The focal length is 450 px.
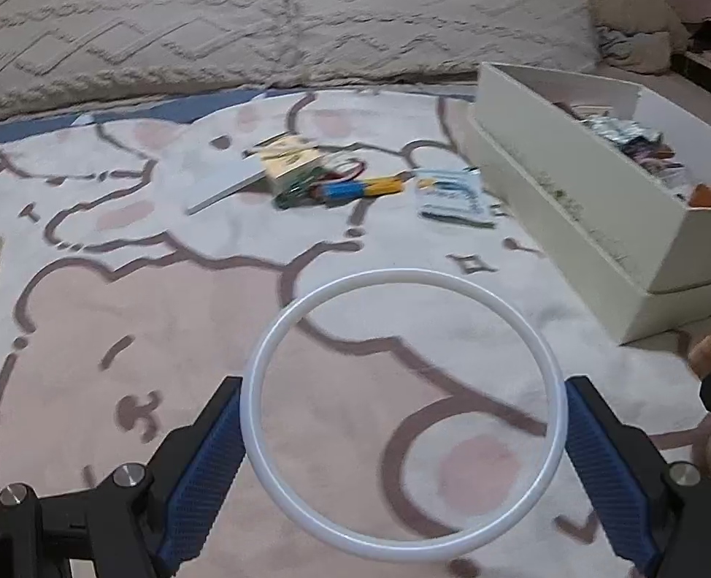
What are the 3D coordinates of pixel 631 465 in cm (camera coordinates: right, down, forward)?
(5.0, 3.4, 6.7)

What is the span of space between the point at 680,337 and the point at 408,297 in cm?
22.2

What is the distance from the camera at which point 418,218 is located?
0.379 meters

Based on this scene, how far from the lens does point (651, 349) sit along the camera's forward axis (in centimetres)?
27.5

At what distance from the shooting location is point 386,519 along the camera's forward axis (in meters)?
0.194

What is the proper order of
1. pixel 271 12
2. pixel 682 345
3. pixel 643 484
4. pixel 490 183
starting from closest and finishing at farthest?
pixel 643 484 → pixel 682 345 → pixel 490 183 → pixel 271 12

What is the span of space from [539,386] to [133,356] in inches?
9.97

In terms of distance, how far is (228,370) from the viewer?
0.259 meters

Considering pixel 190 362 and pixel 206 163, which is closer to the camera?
pixel 190 362

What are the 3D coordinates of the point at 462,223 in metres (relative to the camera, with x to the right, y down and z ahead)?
(0.092, -0.057, 0.378)

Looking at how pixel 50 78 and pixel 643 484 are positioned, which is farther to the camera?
pixel 50 78

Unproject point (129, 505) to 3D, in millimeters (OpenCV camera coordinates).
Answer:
(-40, 37, 64)

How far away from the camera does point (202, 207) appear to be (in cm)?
38.8

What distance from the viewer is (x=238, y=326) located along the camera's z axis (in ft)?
0.934

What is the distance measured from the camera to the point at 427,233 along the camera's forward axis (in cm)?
36.3

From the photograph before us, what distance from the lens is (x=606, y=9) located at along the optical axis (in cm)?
89.4

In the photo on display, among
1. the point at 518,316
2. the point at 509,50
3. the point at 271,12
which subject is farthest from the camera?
the point at 509,50

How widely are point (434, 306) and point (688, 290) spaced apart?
0.194 meters

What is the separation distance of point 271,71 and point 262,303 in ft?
1.752

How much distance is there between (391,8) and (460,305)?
0.653m

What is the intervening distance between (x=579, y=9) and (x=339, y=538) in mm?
1073

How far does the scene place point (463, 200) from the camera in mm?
400
